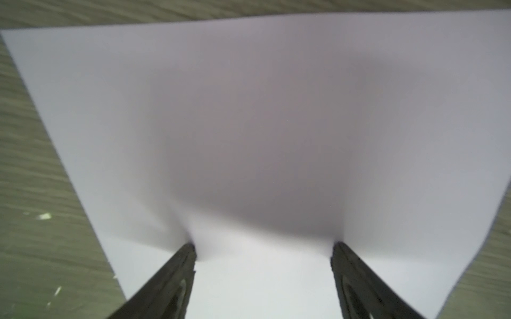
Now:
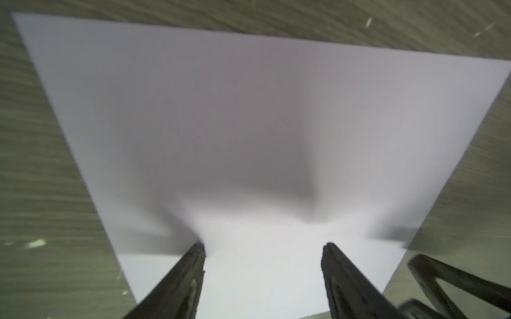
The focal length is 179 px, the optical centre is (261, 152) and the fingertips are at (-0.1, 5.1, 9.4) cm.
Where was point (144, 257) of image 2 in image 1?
[139, 247]
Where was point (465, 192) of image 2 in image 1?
out of view
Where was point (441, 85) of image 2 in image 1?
out of view
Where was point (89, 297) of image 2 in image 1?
[87, 275]
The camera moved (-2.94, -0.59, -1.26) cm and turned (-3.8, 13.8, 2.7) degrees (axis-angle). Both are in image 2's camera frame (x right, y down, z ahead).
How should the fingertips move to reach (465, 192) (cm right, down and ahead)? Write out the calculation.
Same point in image 1: out of view, so can't triangulate
Depth by eye ~ 12.8 cm
Right of the camera ~ 14.7 cm
Down from the camera ~ 2.7 cm
Offset = (right, down, depth) - fingertips = (14.7, 2.7, 12.8) - (-0.1, 5.1, 9.4) = (14.8, -2.4, 3.4) cm
Would the fingertips close on that exact spot? no
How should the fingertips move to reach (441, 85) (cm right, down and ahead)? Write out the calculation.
Same point in image 1: out of view, so can't triangulate
Depth by eye ~ 8.4 cm
Right of the camera ~ 8.5 cm
Down from the camera ~ -2.9 cm
Offset = (right, down, depth) - fingertips = (8.5, -2.9, 8.4) - (-0.1, 5.1, 9.4) = (8.6, -8.0, -1.0) cm
Would the fingertips close on that exact spot? no
